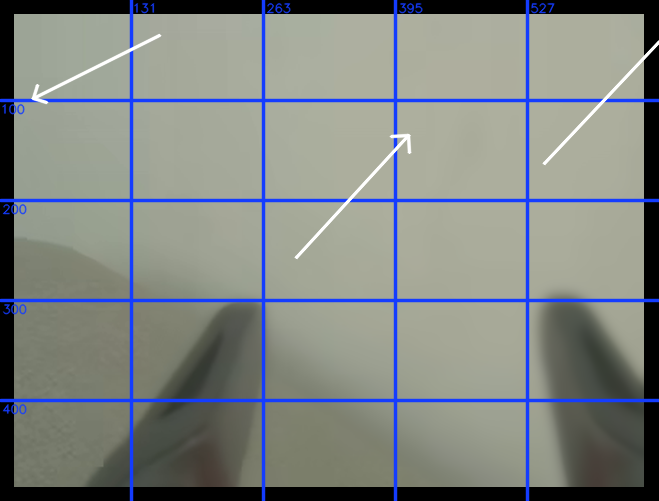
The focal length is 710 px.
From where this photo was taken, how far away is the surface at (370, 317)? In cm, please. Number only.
49.7
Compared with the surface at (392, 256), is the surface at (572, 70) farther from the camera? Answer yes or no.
No
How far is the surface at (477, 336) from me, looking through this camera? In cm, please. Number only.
43.9
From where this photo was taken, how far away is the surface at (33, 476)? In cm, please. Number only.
31.4
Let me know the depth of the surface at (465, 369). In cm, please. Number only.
45.0
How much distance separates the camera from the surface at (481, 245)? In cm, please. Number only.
42.0
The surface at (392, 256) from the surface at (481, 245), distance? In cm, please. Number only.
7.1
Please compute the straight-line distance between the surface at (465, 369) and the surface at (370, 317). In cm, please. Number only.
8.1
